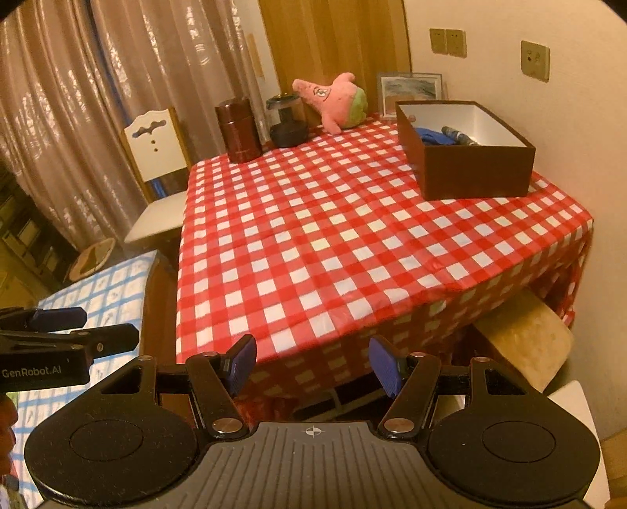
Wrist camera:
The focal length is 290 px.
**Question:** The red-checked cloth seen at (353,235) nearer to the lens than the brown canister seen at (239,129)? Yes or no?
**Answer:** Yes.

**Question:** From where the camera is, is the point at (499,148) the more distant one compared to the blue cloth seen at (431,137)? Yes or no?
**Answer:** No.

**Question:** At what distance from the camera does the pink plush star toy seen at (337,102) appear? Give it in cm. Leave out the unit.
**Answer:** 79.1

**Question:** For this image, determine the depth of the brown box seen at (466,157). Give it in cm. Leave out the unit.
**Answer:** 45.4

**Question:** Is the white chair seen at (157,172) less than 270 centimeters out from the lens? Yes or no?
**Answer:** Yes.

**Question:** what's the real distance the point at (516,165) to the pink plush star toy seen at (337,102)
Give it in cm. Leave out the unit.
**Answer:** 56.6

